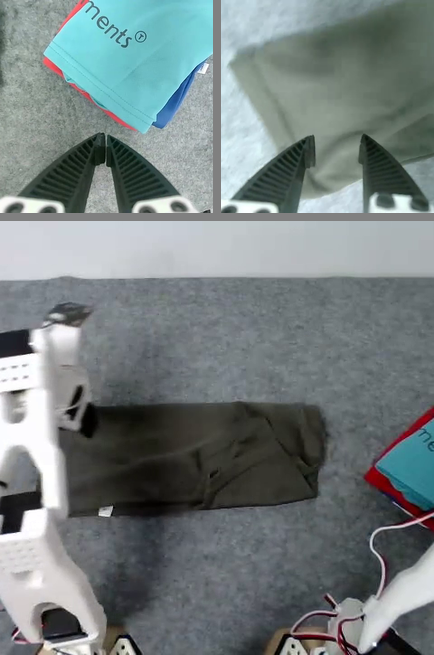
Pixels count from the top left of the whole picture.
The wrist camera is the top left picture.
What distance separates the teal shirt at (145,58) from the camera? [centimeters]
20.3 cm, roughly.
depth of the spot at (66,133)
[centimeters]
Roughly 26.9 cm from the viewpoint.
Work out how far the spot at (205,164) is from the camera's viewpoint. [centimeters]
29.9 cm from the camera.
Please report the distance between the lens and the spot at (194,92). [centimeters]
Depth: 28.7 cm.
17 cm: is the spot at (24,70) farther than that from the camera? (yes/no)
yes
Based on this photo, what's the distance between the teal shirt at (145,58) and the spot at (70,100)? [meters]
Roughly 0.115 m.
